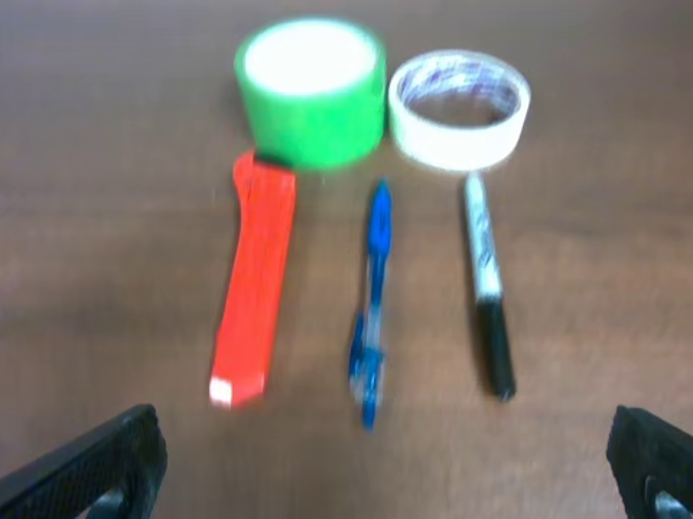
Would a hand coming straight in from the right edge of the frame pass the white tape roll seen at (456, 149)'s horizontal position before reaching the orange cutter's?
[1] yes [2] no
1

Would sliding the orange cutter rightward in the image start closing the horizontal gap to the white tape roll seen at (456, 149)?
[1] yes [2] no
1

